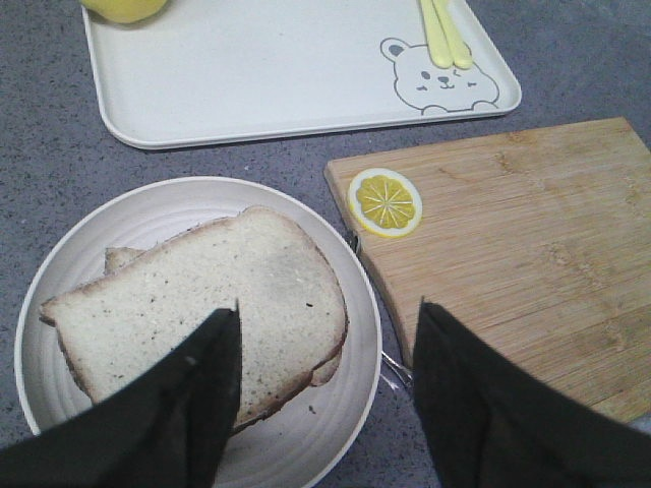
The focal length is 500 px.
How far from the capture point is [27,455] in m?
0.064

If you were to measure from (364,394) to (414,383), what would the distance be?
183mm

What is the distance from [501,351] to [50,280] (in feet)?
0.917

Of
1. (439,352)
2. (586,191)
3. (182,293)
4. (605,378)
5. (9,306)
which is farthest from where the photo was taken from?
(586,191)

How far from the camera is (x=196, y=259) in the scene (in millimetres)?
272

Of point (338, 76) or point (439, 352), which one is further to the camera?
point (338, 76)

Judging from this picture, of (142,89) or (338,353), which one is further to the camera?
(142,89)

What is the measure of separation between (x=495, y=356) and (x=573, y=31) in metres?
0.618

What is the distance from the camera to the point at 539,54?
55.2cm

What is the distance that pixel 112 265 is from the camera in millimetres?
291

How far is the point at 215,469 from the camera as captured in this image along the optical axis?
0.100 m

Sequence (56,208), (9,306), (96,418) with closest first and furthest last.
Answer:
(96,418)
(9,306)
(56,208)

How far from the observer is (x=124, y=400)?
0.254 feet

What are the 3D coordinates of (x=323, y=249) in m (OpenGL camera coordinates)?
(-0.002, -0.019, -0.333)

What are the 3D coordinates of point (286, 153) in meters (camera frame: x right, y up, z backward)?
(-0.032, 0.054, -0.393)

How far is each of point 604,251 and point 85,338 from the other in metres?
0.375

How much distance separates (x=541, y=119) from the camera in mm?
494

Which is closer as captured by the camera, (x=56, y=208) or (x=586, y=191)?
(x=56, y=208)

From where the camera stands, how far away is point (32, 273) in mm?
298

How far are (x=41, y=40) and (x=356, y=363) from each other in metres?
0.338

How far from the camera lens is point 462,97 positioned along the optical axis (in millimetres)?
476

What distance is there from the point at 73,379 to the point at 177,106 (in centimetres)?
21.0

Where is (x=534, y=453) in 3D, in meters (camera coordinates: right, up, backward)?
(0.028, -0.031, -0.067)
